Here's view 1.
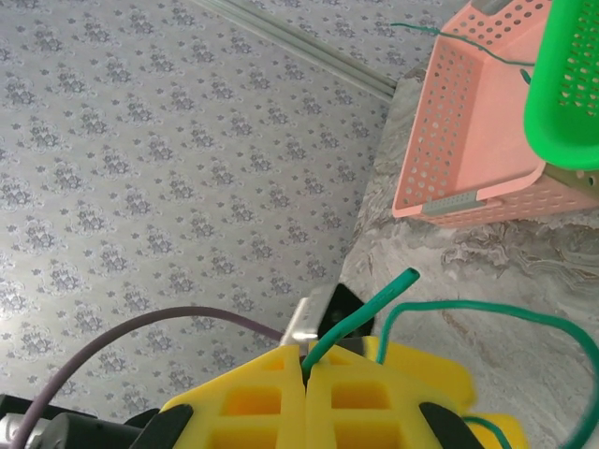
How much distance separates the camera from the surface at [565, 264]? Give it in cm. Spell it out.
Thirty-two centimetres.
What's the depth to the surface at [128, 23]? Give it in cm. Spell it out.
Seventy-three centimetres.
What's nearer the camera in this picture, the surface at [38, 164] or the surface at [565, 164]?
The surface at [565, 164].
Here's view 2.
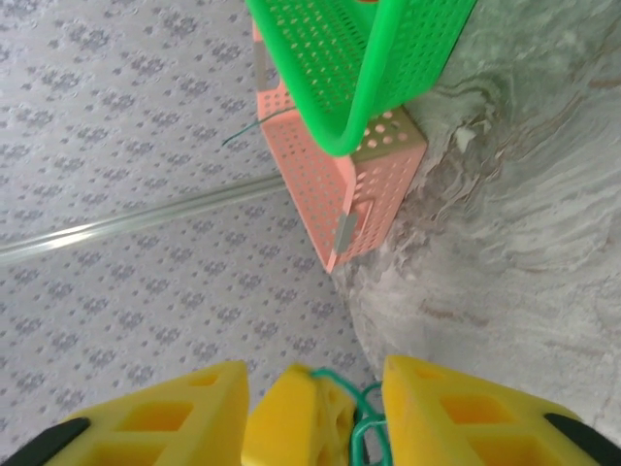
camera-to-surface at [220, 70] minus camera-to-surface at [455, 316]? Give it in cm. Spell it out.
Twenty-eight centimetres.
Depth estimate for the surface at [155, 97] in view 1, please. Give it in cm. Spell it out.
Seventy-four centimetres.
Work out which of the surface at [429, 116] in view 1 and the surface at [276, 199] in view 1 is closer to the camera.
The surface at [429, 116] in view 1.
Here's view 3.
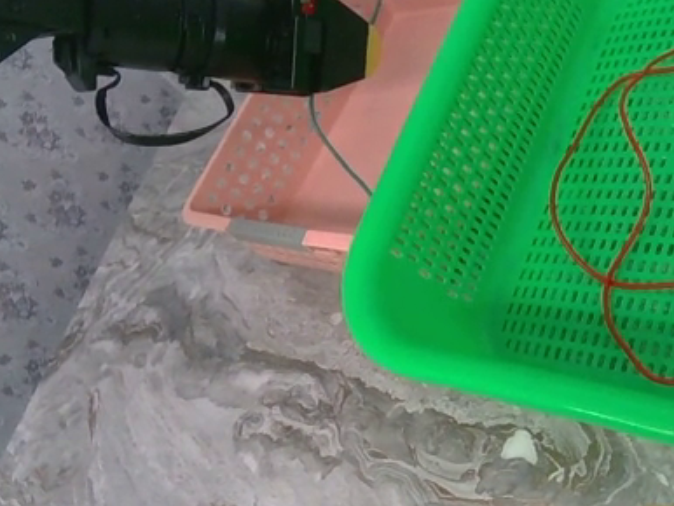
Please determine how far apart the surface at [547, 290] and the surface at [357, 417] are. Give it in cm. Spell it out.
Fifteen centimetres.
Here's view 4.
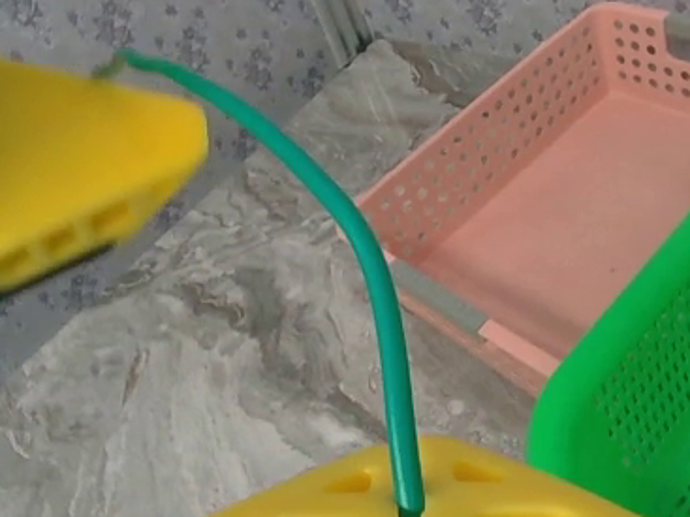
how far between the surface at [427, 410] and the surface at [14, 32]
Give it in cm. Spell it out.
Forty-six centimetres.
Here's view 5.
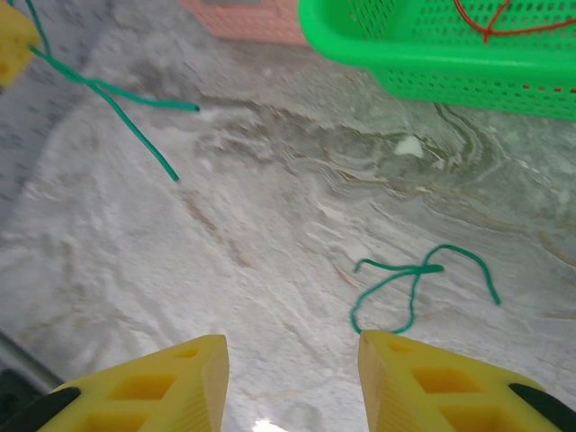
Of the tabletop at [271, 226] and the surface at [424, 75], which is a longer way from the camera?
The tabletop at [271, 226].
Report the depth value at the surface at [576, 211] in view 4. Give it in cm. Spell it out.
Fifty-three centimetres.
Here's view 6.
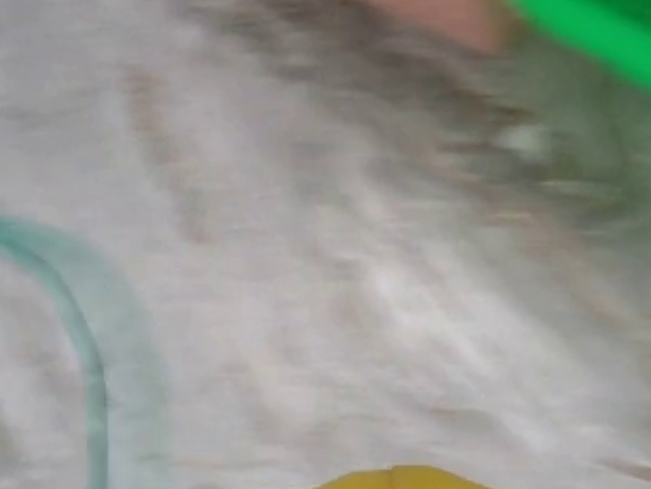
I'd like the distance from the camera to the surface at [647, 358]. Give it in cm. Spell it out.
Thirty-three centimetres.
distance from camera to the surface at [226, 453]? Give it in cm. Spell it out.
Thirty-eight centimetres.
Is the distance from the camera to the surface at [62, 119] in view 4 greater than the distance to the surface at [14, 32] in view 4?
No.
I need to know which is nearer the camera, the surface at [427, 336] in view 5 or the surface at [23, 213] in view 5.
The surface at [427, 336] in view 5.
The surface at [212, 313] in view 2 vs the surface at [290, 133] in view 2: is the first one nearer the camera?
No.
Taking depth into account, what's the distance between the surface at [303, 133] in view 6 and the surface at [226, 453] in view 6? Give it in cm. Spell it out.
Sixteen centimetres.
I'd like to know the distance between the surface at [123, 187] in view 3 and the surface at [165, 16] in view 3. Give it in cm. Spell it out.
Fifty centimetres.
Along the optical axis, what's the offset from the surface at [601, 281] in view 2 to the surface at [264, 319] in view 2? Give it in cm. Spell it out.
Fifty-nine centimetres.
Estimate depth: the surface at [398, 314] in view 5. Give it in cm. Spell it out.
Twenty-four centimetres.
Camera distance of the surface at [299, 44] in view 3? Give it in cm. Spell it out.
Forty-one centimetres.
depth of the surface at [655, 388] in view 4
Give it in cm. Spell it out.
Thirty-seven centimetres.
